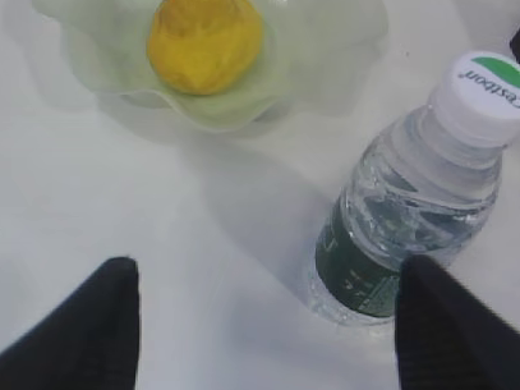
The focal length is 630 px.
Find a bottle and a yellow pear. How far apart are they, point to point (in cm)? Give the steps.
Bottle: pixel (419, 193), depth ~ 24.3 cm
Yellow pear: pixel (203, 44), depth ~ 36.6 cm
Difference across the image ~ 12.0 cm
Depth difference = 36.6 - 24.3 = 12.3 cm
Total distance = sqrt(difference across the image**2 + depth difference**2) = sqrt(12.0**2 + 12.3**2) = 17.2 cm
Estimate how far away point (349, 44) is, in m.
0.410
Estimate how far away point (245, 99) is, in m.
0.411
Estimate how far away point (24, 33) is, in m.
0.421
